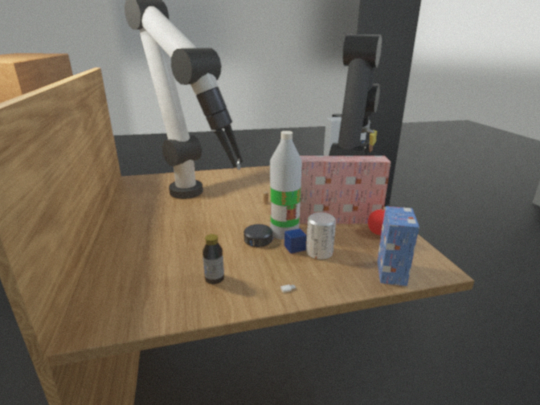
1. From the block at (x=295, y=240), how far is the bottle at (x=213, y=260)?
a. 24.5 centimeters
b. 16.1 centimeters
a.
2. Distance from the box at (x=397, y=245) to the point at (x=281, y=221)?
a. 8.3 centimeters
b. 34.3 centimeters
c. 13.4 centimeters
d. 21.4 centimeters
b.
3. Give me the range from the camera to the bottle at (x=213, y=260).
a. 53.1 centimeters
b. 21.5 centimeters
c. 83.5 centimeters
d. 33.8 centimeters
c.
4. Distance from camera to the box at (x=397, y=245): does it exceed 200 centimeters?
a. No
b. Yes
a.
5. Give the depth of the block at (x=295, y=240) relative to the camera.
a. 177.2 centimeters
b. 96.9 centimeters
b.
